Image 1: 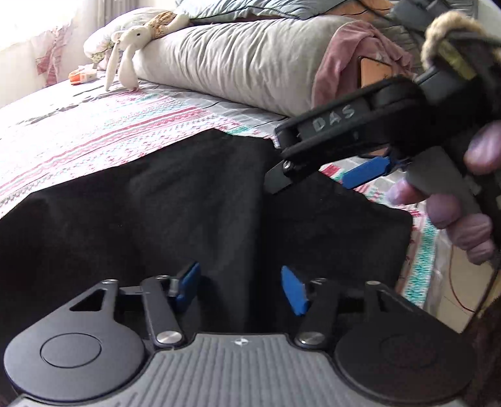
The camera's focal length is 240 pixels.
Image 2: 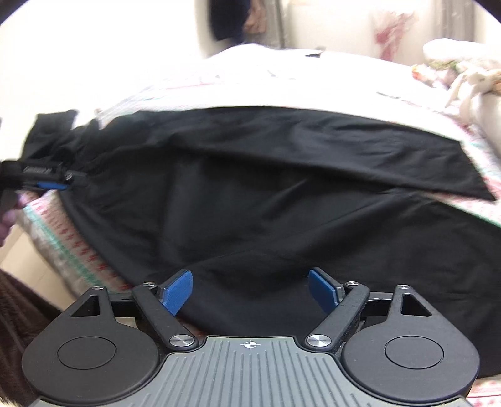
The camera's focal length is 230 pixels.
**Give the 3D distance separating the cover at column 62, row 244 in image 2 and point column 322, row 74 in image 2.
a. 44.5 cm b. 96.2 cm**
b

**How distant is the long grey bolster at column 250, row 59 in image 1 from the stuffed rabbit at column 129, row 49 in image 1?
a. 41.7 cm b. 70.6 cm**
a

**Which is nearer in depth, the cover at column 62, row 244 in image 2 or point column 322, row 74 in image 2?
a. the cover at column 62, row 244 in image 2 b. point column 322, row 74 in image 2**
a

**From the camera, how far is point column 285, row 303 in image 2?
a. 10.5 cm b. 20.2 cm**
b

